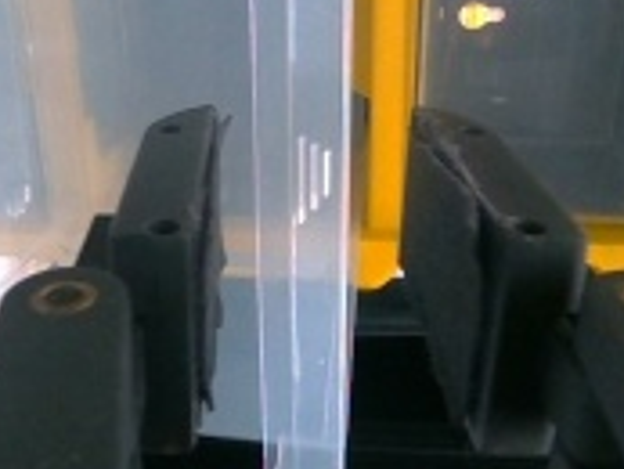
Q: i need the depth for the surface at (x=452, y=344)
Roughly is fine.
A: About 9 centimetres.
Q: For the surface at (x=84, y=366) and the surface at (x=427, y=70), which is farther from the camera?
A: The surface at (x=427, y=70).
Q: I want to know how far the surface at (x=452, y=344) is from the surface at (x=596, y=463). Roughly is fine.
A: About 2 centimetres.
Q: Camera distance of the surface at (x=542, y=315)? Roughly is fine.
A: About 8 centimetres.
Q: In this picture, how far from the camera is the surface at (x=492, y=247)? Roughly is fine.
A: About 8 centimetres.
Q: Please report the distance between the lens and the surface at (x=596, y=463). Roughly is fine.
A: About 8 centimetres.
